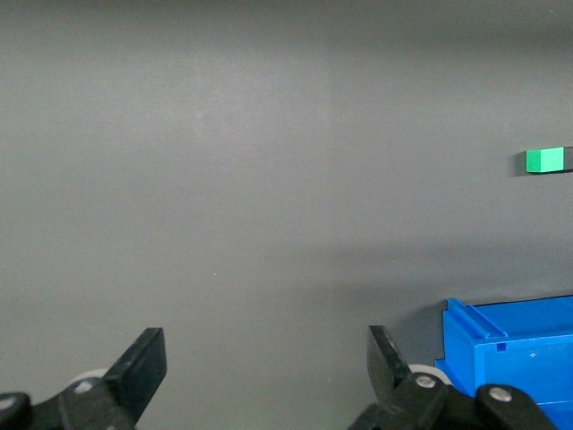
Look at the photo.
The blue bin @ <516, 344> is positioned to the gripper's right.
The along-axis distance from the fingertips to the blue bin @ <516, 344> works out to 11.2 inches.
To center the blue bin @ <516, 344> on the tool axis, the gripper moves 12.3 inches to the right and 5.2 inches down.
